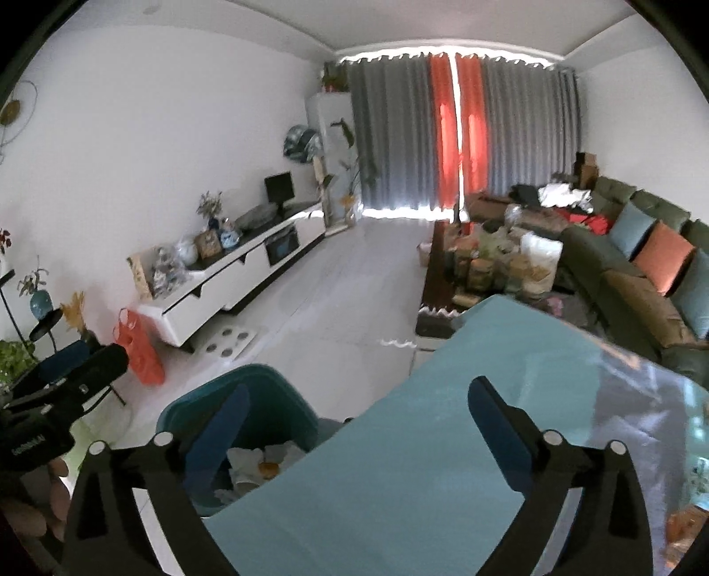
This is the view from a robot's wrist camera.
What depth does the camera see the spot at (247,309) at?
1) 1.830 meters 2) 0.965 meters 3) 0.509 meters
1
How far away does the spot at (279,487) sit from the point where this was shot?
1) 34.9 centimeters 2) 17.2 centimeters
2
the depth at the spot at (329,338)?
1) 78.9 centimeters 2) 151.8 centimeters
2
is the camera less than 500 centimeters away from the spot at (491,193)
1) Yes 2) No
1
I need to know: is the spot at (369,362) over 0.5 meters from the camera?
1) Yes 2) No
1
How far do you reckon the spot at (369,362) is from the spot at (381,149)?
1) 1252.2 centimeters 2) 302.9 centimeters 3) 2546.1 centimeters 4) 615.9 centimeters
2
